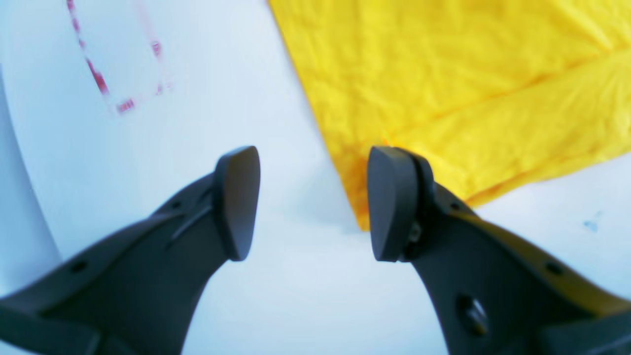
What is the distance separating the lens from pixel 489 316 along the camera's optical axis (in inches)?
2.48

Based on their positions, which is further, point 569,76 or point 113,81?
point 113,81

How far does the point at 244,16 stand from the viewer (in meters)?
0.24

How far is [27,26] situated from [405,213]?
1.494 feet

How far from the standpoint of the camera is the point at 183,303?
0.248 feet

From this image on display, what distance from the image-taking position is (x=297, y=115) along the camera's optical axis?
0.808 ft

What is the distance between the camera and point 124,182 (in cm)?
29.2

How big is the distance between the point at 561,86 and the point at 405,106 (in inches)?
4.64

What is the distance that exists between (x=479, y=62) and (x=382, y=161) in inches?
7.15

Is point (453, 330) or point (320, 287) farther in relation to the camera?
point (320, 287)

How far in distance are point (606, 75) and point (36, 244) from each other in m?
0.61

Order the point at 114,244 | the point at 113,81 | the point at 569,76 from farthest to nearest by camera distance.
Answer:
1. the point at 113,81
2. the point at 569,76
3. the point at 114,244

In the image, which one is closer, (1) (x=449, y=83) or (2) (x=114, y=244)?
(2) (x=114, y=244)

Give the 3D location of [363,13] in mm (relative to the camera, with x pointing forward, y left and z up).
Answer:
(225, -36, 141)

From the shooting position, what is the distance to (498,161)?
0.22m

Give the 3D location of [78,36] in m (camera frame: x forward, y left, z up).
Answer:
(0.283, 0.261, 0.155)

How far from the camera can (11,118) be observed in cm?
31.2

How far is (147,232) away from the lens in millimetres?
64

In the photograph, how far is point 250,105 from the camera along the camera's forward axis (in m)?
0.25

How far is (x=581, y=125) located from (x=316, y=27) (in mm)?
229

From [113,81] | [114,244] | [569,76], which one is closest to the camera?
[114,244]

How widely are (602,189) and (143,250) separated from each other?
303 mm

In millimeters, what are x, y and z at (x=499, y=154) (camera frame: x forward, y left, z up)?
(220, -148, 22)
